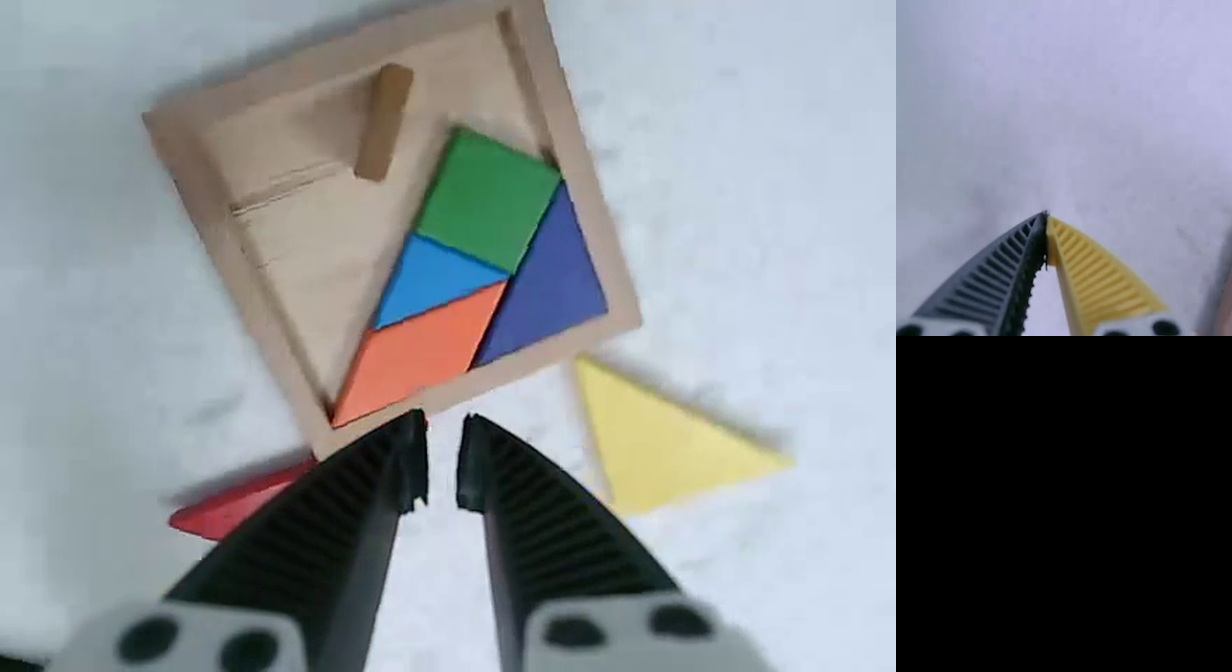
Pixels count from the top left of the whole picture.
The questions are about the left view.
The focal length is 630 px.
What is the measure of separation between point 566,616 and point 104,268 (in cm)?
17.7

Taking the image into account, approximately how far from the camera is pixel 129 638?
7.2cm

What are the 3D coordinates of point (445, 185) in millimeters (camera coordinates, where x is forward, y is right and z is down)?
(196, 1, -44)

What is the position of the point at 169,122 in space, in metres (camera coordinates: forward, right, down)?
(0.185, -0.078, -0.059)

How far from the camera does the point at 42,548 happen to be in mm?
221

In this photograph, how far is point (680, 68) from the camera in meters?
0.210

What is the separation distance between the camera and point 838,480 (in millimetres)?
261

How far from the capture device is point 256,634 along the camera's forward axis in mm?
73

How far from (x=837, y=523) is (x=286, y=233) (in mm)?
251

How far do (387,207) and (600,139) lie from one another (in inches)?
2.94

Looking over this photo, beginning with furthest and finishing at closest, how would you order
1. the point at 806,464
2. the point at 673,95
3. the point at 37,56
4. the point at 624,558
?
the point at 806,464 > the point at 673,95 > the point at 37,56 > the point at 624,558

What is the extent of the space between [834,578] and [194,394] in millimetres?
273

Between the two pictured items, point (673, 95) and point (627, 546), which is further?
point (673, 95)

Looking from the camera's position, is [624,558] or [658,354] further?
[658,354]

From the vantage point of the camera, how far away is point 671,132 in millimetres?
214

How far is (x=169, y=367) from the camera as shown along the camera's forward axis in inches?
8.19

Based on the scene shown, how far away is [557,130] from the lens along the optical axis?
201 mm
